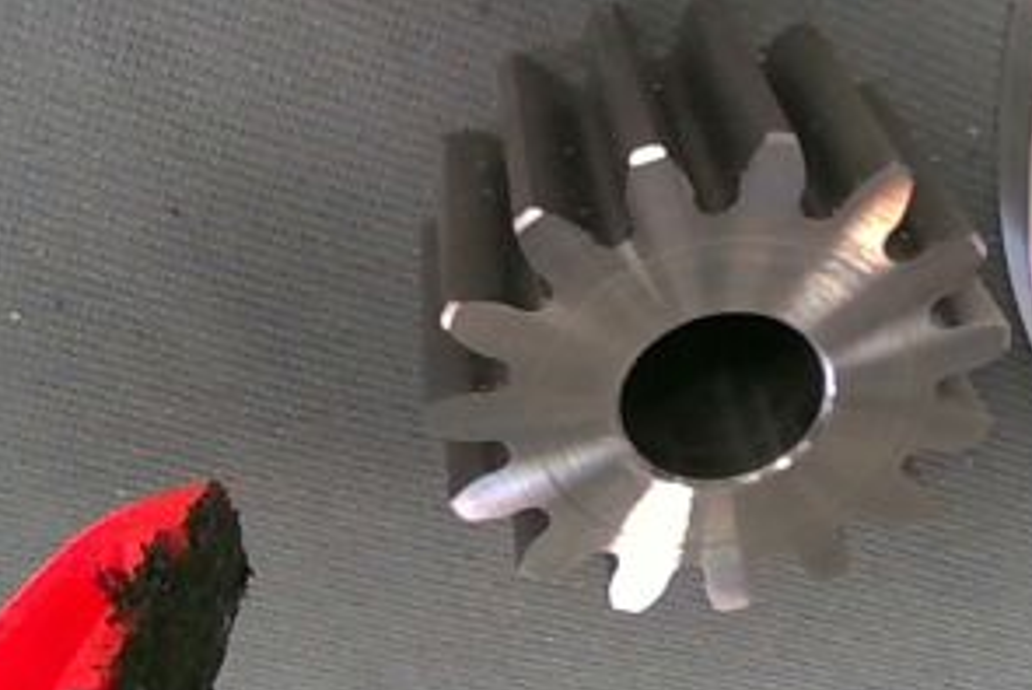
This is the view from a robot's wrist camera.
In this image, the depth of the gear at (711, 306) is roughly 9 cm.
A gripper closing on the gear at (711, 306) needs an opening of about 4 cm.
